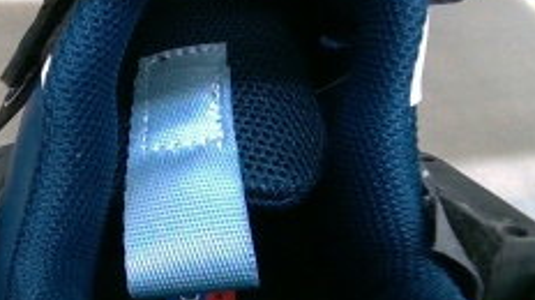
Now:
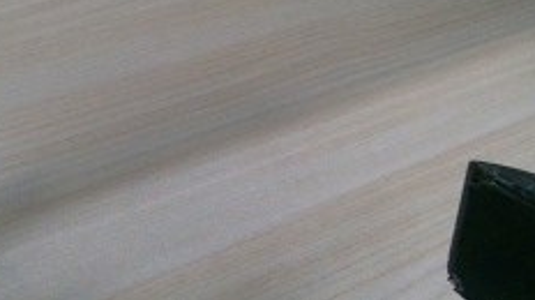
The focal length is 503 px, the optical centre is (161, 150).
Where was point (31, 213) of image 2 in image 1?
out of view
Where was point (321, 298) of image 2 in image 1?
out of view
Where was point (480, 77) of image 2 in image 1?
out of view
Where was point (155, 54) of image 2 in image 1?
out of view
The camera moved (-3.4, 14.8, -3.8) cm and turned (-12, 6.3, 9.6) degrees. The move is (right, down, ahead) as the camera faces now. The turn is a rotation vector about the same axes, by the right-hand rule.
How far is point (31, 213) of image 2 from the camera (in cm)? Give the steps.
In image 1: out of view, so can't triangulate
Estimated depth ≈ 12.8 cm
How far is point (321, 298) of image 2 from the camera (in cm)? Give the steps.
In image 1: out of view, so can't triangulate
Estimated depth ≈ 12.8 cm
